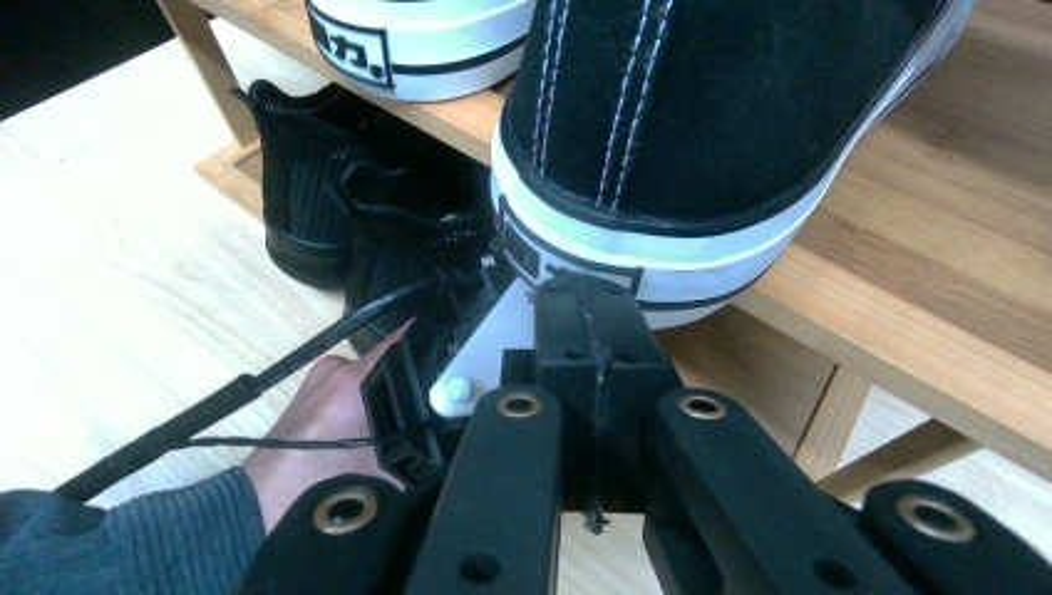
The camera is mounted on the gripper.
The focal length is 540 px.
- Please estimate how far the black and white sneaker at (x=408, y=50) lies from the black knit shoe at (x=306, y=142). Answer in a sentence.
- Measured point to point, the black and white sneaker at (x=408, y=50) and the black knit shoe at (x=306, y=142) are 14.6 centimeters apart.
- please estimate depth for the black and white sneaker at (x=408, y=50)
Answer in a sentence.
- Along the camera's viewing axis, the black and white sneaker at (x=408, y=50) is 14.8 centimeters out.
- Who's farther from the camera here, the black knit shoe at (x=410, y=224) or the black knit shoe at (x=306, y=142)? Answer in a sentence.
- Of the black knit shoe at (x=410, y=224) and the black knit shoe at (x=306, y=142), the one with the larger depth is the black knit shoe at (x=306, y=142).
